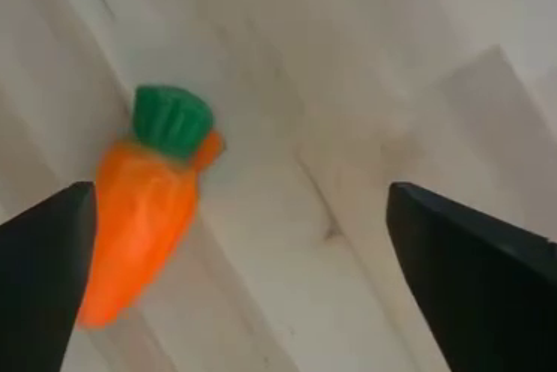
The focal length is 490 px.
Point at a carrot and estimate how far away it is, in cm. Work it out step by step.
Location: (147, 174)
Opposite edges: (90, 326), (188, 92)
Apparent size = sqrt((188 - 90)^2 + (326 - 92)^2) = 254 px
True size ≈ 9.2 cm
Depth = focal length * true size / apparent size = 490 * 9.2 / 254 = 17.7 cm
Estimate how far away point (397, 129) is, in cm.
19.3
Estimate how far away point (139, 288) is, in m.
0.175
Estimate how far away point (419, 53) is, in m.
0.191
